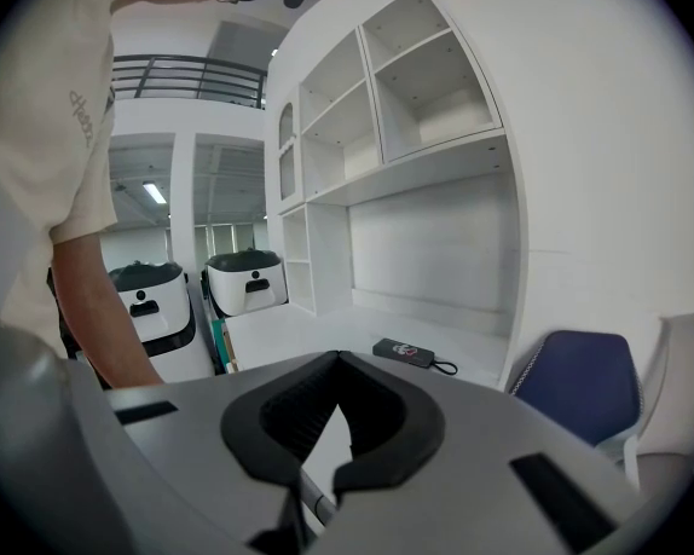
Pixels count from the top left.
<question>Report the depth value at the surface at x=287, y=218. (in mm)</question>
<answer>approximately 942mm</answer>
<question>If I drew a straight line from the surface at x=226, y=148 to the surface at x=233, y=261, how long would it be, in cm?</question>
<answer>approximately 169.6cm</answer>
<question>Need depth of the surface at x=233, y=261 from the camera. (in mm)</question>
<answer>approximately 1100mm</answer>
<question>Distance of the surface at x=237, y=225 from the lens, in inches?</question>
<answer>approximately 217.9in</answer>
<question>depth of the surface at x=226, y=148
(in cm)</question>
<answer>approximately 165.1cm</answer>
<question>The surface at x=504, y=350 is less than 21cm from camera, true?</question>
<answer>no</answer>
